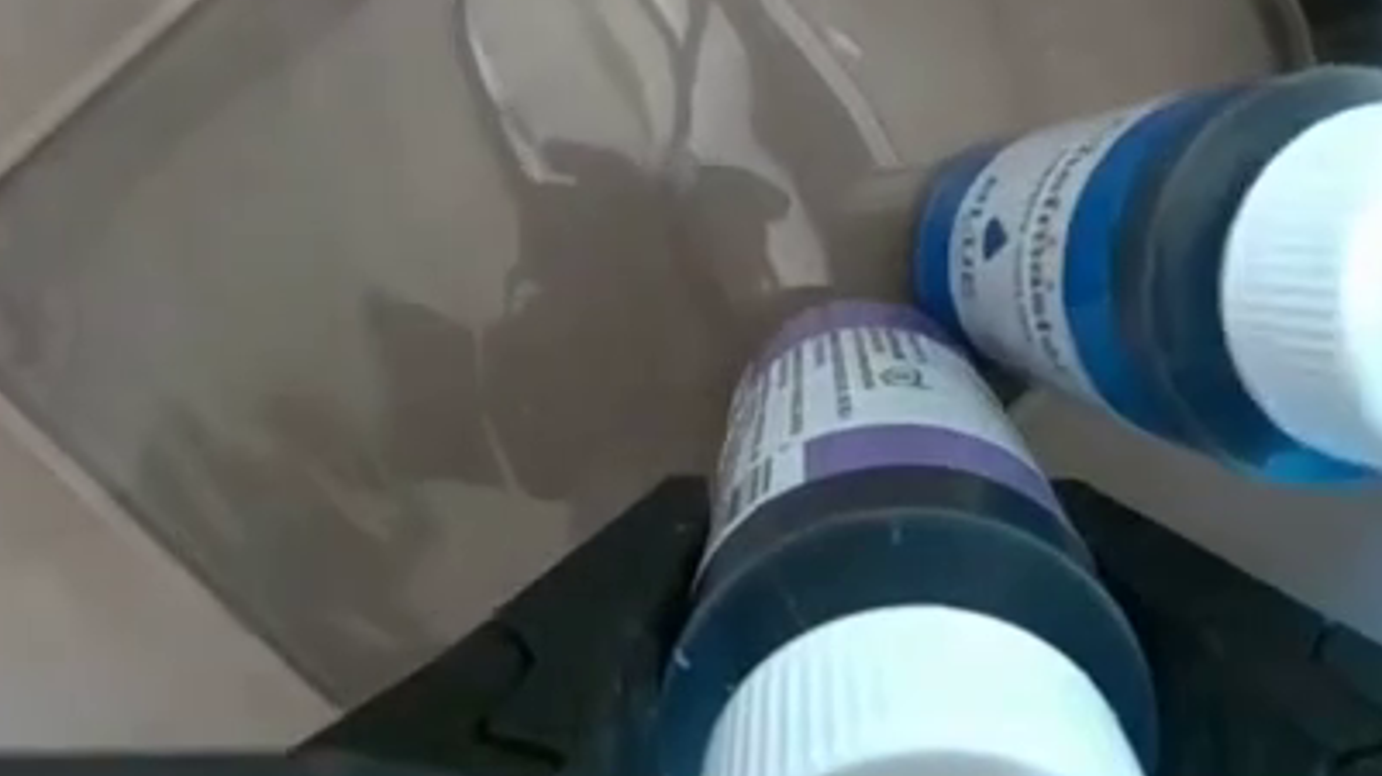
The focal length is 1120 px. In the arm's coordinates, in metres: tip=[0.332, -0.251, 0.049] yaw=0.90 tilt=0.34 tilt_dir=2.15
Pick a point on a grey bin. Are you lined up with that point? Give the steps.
Grey bin: at (198, 315)
Spot straight below the gripper: (886, 528)
Error right in the image ≈ -0.087 m
Error up in the image ≈ 0.019 m
Image right, in the arm's axes = (cos(yaw), sin(yaw)) = (cos(0.90), sin(0.90)) = (0.622, 0.783)
Image up, in the arm's axes = (-sin(yaw), cos(yaw)) = (-0.783, 0.622)
Move = error right × image right + error up × image up = -0.087 × (0.622, 0.783) + 0.019 × (-0.783, 0.622) = (-0.069, -0.056) m
Goal = tip + move = (0.332, -0.251) + (-0.069, -0.056) = (0.263, -0.307) m
Distance to move = √((-0.069)² + (-0.056)²) = 0.089 m
Lined up (within 0.02 m)? 0.089 ≥ 0.02, so no
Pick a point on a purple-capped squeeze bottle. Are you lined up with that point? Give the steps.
Purple-capped squeeze bottle: at (883, 584)
Spot straight below the gripper: (886, 528)
Error right in the image ≈ -0.008 m
Error up in the image ≈ 0.004 m
Image right, in the arm's axes = (cos(yaw), sin(yaw)) = (cos(0.90), sin(0.90)) = (0.622, 0.783)
Image up, in the arm's axes = (-sin(yaw), cos(yaw)) = (-0.783, 0.622)
Move = error right × image right + error up × image up = -0.008 × (0.622, 0.783) + 0.004 × (-0.783, 0.622) = (-0.008, -0.004) m
Goal = tip + move = (0.332, -0.251) + (-0.008, -0.004) = (0.324, -0.255) m
Distance to move = √((-0.008)² + (-0.004)²) = 0.009 m
Lined up (within 0.02 m)? 0.009 < 0.02, so yes
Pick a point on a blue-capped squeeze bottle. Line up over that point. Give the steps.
Blue-capped squeeze bottle: at (1301, 291)
Spot straight below the gripper: (886, 528)
Error right in the image ≈ 0.019 m
Error up in the image ≈ 0.023 m
Image right, in the arm's axes = (cos(yaw), sin(yaw)) = (cos(0.90), sin(0.90)) = (0.622, 0.783)
Image up, in the arm's axes = (-sin(yaw), cos(yaw)) = (-0.783, 0.622)
Move = error right × image right + error up × image up = 0.019 × (0.622, 0.783) + 0.023 × (-0.783, 0.622) = (-0.006, 0.029) m
Goal = tip + move = (0.332, -0.251) + (-0.006, 0.029) = (0.326, -0.222) m
Distance to move = √((-0.006)² + 0.029²) = 0.030 m
Lined up before the move (within 0.02 m)? 0.030 ≥ 0.02, so no
